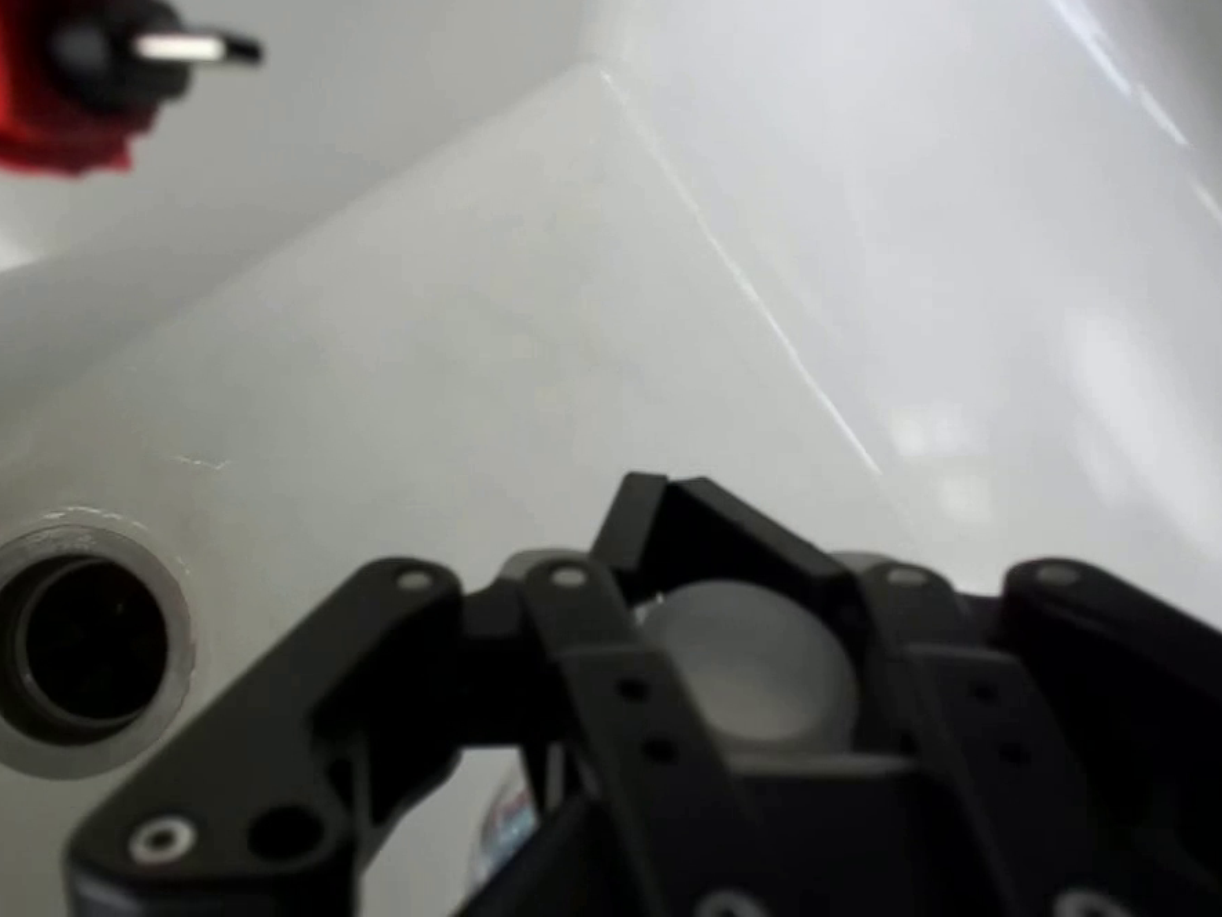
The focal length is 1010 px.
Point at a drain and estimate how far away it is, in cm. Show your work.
Pixel: (65, 652)
Endpoints: (67, 526), (67, 776)
Apparent span = 776 - 526 = 250 px
True span ≈ 11.2 cm
Depth = focal length * true span / apparent span = 1010 * 11.2 / 250 = 45.2 cm
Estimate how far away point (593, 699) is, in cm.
9.6
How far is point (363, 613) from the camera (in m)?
0.118
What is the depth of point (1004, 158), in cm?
30.6
